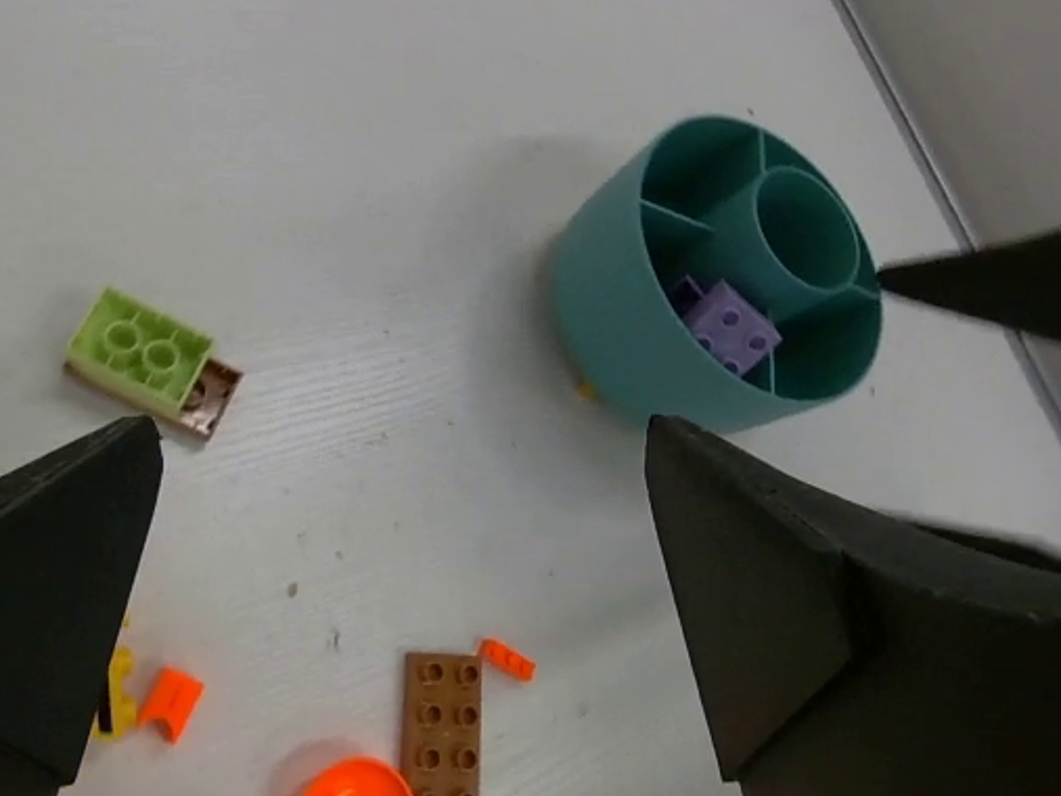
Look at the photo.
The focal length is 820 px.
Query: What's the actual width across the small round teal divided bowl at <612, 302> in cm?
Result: 14.7 cm.
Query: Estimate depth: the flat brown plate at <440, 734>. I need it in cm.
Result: 32.9 cm.
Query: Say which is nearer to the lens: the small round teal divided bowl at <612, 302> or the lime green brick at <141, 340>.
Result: The lime green brick.
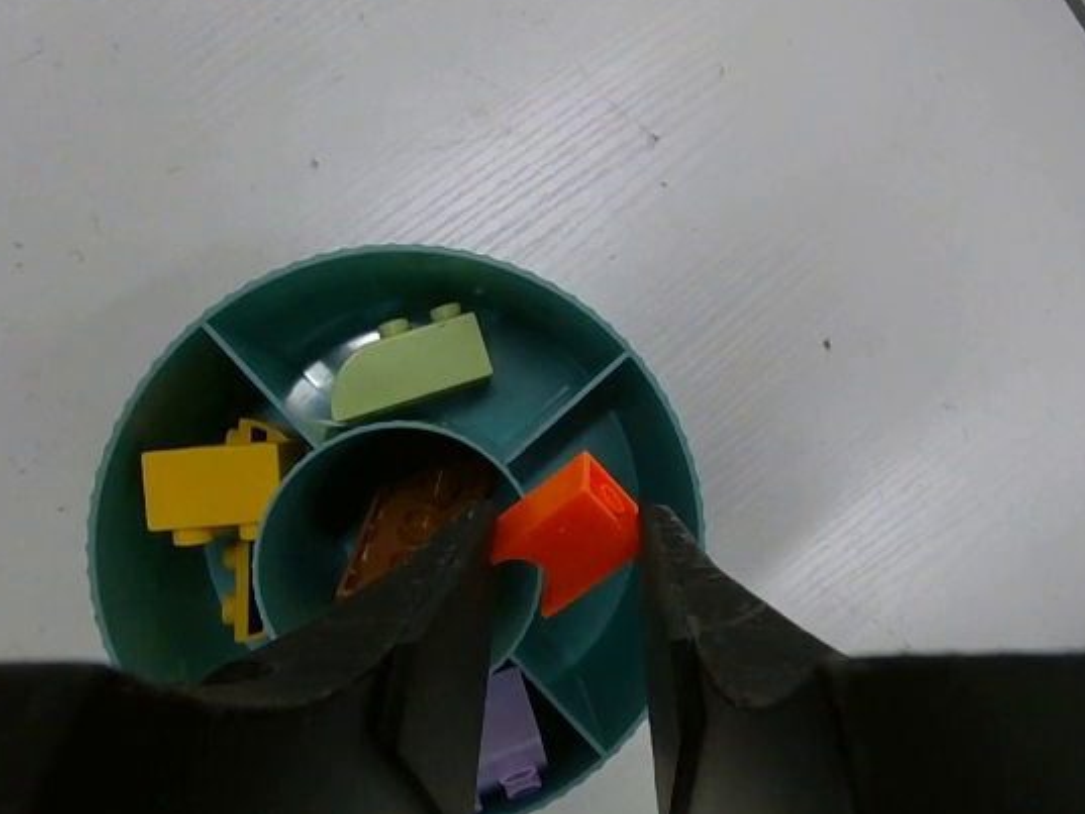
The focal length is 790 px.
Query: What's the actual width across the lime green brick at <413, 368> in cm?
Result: 2.1 cm.
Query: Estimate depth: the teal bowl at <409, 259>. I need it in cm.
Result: 19.9 cm.
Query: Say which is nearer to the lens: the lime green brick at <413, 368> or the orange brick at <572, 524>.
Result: The orange brick.
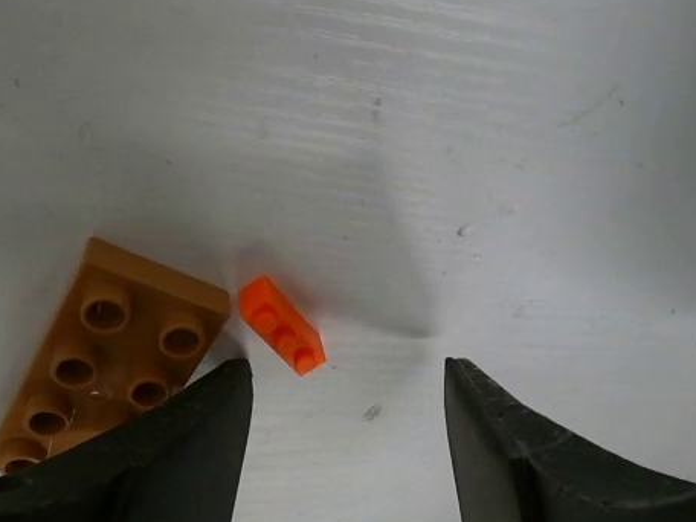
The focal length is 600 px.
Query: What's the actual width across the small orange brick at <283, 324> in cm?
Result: 1.1 cm.
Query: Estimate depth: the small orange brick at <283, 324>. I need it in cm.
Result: 13.4 cm.
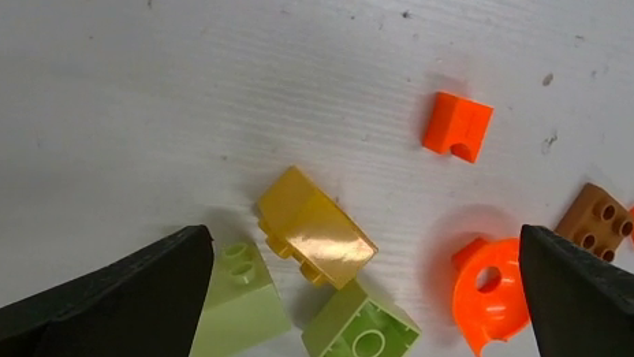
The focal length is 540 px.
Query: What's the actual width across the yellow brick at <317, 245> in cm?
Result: 2.5 cm.
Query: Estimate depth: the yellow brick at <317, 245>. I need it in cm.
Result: 17.0 cm.
